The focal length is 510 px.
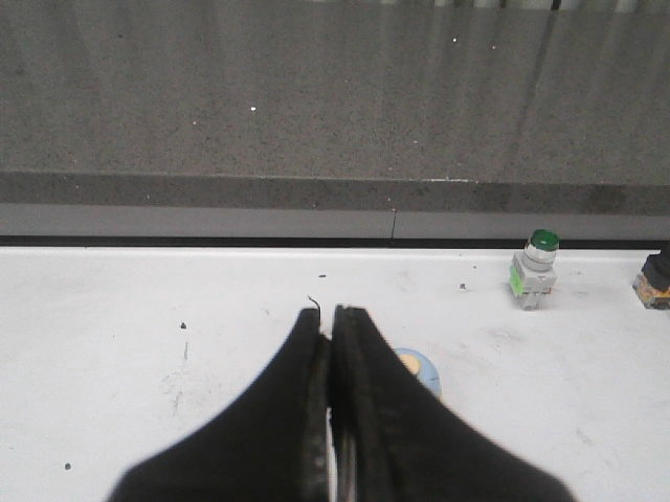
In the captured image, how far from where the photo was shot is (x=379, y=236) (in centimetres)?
57.6

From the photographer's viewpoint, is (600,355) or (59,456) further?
(600,355)

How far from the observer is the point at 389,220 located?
1.833 ft

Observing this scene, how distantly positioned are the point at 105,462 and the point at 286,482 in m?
0.39

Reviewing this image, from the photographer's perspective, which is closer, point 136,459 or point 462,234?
point 136,459

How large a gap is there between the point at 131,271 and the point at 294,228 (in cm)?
17.4

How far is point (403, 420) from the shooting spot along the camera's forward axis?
71 mm

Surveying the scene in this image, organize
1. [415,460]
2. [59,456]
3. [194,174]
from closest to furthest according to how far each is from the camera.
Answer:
[415,460] → [59,456] → [194,174]

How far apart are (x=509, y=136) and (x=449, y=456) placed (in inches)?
22.78

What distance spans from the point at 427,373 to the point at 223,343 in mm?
183

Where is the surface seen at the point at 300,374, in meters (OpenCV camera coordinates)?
(-0.006, 0.024, 0.086)

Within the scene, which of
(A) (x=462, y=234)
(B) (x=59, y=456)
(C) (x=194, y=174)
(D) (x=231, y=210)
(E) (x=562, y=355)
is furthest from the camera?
(A) (x=462, y=234)

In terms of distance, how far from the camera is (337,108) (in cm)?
63.7

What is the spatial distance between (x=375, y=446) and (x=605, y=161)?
0.57m

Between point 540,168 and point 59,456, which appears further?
point 540,168

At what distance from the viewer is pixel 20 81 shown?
66.0cm

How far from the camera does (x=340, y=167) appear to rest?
0.53 metres

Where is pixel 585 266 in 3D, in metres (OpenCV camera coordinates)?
(0.272, 0.042, 0.563)

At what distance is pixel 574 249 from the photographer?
0.58m

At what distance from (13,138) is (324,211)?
336mm

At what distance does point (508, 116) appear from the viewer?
0.64 metres

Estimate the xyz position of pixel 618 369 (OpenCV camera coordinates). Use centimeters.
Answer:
(25.0, 12.6, 45.9)

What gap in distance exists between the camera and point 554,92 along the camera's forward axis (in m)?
0.70
